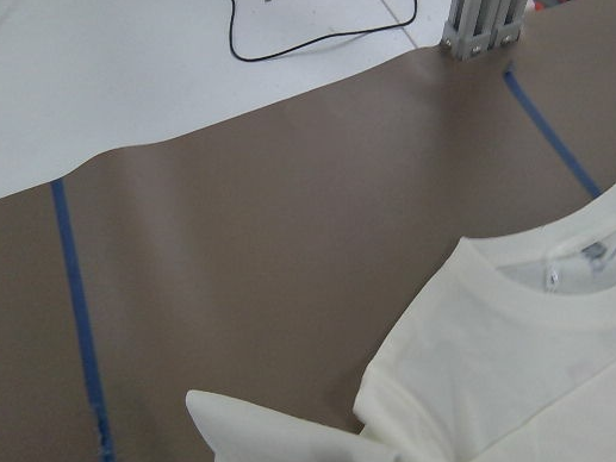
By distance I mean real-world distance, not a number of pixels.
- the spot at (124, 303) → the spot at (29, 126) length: 0.350 meters
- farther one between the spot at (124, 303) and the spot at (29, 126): the spot at (29, 126)
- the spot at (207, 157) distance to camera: 0.474 meters
